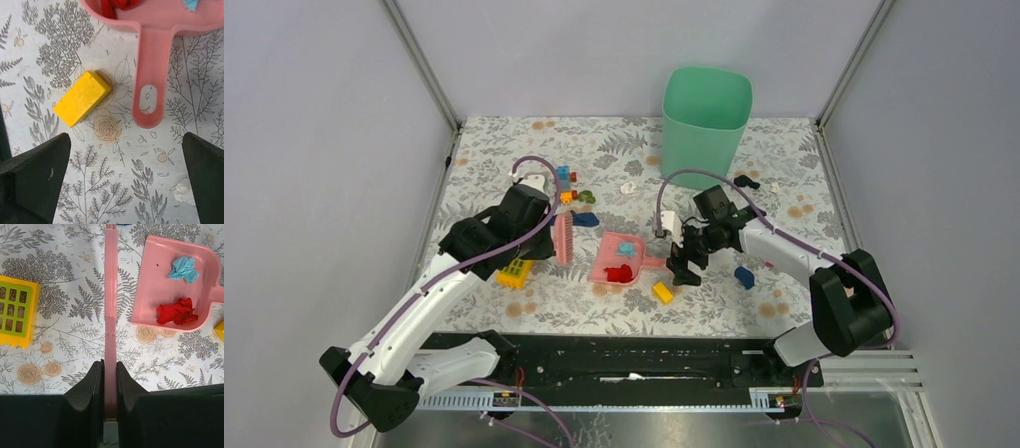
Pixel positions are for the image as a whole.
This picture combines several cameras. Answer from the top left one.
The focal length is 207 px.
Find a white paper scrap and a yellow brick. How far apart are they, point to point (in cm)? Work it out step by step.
White paper scrap: at (182, 191), depth ≈ 19.8 cm
Yellow brick: at (82, 98), depth ≈ 18.5 cm
Gap in the image plane ≈ 13.0 cm
Depth gap = 19.8 - 18.5 = 1.3 cm
Straight-line distance = sqrt(gap in the image plane^2 + depth gap^2) = sqrt(13.0^2 + 1.3^2) = 13.1 cm
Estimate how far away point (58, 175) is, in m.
0.125
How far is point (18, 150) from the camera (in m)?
0.230
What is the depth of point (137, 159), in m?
0.214
